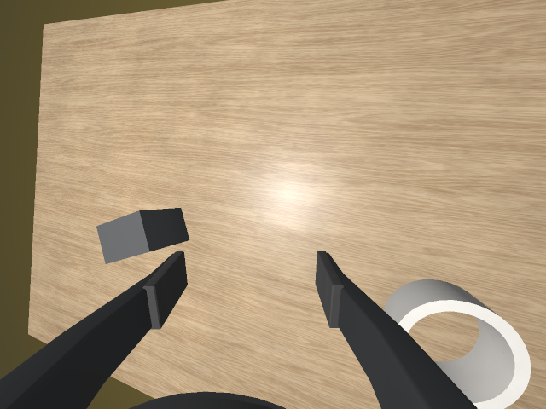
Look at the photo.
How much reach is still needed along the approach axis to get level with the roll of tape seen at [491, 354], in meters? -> 0.023 meters
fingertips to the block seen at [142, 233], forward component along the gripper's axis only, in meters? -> 0.104 meters
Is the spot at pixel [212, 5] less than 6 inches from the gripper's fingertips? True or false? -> False
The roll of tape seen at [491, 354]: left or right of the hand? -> Right
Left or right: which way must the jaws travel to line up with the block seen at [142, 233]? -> Left
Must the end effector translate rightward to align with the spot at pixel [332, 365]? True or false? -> True
